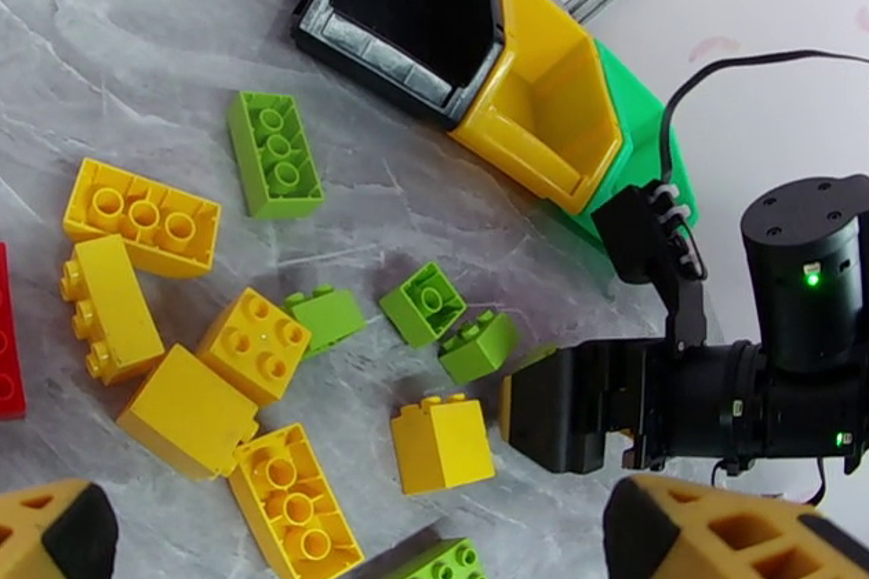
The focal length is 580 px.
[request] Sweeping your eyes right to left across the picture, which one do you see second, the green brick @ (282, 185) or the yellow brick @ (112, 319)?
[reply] the yellow brick
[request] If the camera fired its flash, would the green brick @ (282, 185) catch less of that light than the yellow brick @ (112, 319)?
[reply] yes
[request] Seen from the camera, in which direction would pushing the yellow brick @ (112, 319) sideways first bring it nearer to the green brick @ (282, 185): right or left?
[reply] right
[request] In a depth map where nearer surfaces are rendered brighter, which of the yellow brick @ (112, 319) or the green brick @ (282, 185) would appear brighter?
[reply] the yellow brick
